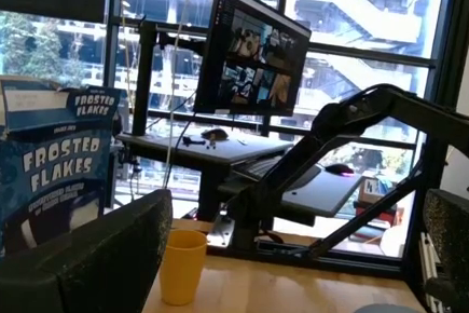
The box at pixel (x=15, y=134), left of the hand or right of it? My answer: left.
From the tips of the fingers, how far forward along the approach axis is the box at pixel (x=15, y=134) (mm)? Around 198 millimeters forward.
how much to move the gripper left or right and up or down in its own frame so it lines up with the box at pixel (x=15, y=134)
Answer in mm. It's 235 millimeters left and 45 millimeters down in the gripper's frame.
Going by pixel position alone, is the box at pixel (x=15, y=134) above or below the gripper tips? In the photo, the box at pixel (x=15, y=134) is above the gripper tips.
